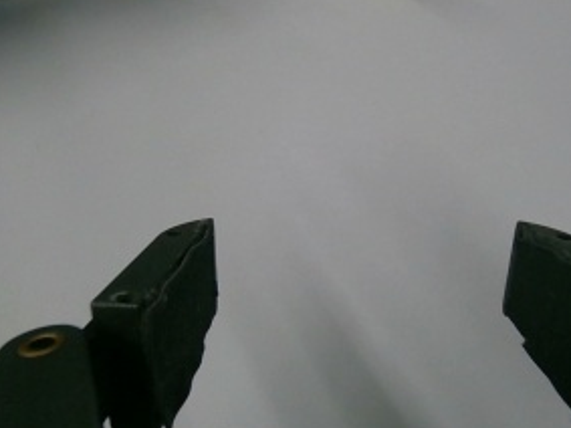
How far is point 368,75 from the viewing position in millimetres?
250

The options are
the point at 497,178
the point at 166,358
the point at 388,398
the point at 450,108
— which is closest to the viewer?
the point at 166,358

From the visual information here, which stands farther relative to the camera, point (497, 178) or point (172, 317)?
point (497, 178)

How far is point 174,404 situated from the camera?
0.262ft

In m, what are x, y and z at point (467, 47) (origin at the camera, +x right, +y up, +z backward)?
(0.107, 0.098, -0.250)

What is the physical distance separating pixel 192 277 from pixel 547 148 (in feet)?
0.615

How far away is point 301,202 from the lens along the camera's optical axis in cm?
20.7

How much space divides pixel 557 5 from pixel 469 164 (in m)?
0.146

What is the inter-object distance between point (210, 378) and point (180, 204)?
87 mm

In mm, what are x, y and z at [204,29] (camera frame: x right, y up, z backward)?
(-55, 127, -306)

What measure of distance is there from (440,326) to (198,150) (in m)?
0.151

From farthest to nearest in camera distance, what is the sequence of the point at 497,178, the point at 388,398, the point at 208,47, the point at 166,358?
the point at 208,47 → the point at 497,178 → the point at 388,398 → the point at 166,358

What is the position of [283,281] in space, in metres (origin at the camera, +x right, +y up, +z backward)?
(0.000, -0.029, -0.185)

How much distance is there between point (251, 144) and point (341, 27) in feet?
0.362

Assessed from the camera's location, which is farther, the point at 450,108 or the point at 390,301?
the point at 450,108

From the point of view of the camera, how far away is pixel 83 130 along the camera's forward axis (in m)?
0.264

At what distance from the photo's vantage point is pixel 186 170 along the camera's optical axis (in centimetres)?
23.2

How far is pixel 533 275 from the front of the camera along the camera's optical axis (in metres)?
0.087

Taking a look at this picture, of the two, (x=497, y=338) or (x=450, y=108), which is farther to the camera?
(x=450, y=108)

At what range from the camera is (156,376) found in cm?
7.3

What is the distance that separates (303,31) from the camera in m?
0.285

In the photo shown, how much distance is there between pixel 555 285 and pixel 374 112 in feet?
0.553

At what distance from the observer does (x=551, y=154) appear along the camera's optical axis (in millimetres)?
198
